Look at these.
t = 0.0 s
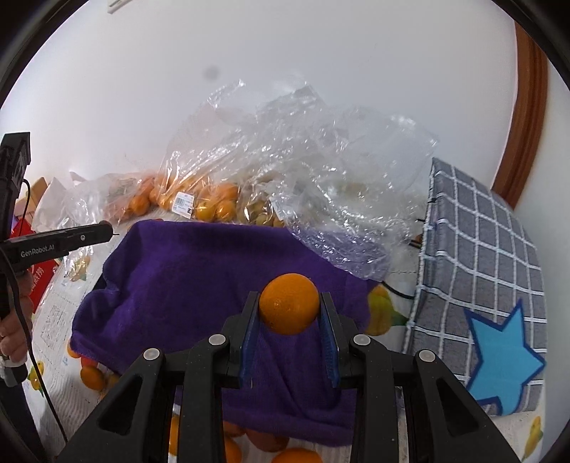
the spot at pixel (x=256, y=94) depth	301 millimeters.
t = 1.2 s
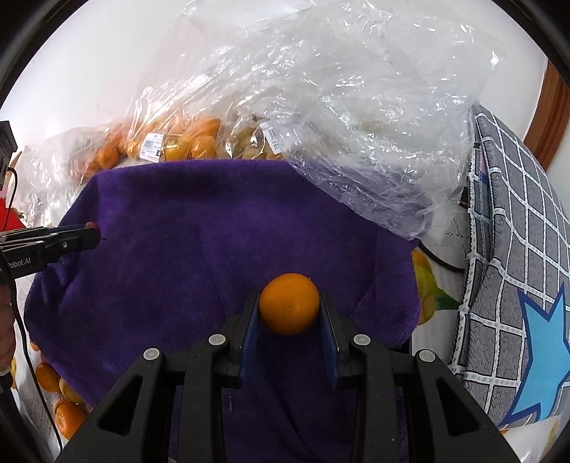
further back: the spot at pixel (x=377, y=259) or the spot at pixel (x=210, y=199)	The spot at pixel (x=210, y=199).
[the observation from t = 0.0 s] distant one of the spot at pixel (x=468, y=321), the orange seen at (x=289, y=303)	The spot at pixel (x=468, y=321).
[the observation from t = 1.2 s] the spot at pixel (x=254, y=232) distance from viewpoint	166 millimeters.
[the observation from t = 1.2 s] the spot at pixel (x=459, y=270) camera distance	144 millimeters.
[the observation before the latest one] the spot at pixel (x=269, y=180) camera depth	291 millimeters.
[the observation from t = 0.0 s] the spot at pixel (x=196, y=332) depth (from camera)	203 millimeters.
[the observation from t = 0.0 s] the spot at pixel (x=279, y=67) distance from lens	267 millimeters.
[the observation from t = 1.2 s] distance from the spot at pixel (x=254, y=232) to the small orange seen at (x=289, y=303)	81 millimeters.
